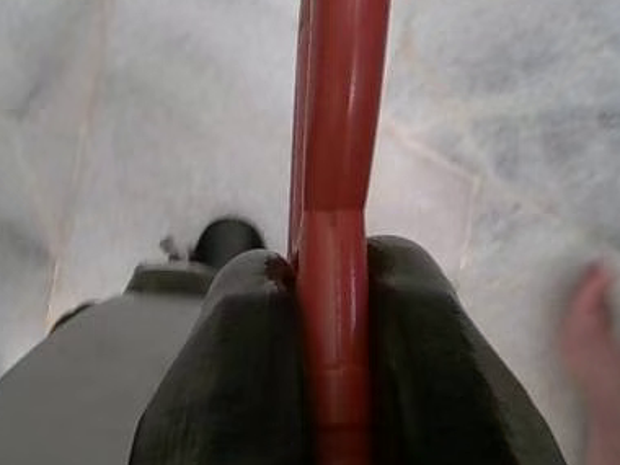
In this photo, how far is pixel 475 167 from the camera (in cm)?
60.7

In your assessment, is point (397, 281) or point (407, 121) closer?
point (397, 281)

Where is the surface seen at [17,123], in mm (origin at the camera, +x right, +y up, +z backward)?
(-275, 103, -601)

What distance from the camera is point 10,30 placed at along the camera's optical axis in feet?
1.963

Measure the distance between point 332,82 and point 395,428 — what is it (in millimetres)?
38

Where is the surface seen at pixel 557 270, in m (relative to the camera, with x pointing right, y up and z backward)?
(0.219, -0.035, -0.610)

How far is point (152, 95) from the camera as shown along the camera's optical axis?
1.985 feet

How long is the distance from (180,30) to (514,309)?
0.395 metres

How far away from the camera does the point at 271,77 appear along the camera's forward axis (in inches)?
24.07

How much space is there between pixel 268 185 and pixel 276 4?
0.162 meters

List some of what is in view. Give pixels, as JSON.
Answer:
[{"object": "red hanger", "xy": [338, 97]}]

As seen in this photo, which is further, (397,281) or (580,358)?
(580,358)

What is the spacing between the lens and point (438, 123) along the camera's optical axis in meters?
0.611

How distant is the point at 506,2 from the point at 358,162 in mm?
611

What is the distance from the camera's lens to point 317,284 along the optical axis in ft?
0.238

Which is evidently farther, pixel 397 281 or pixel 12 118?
pixel 12 118

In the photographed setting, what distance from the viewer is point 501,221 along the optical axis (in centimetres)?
60.9

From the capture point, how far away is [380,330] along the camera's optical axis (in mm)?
72
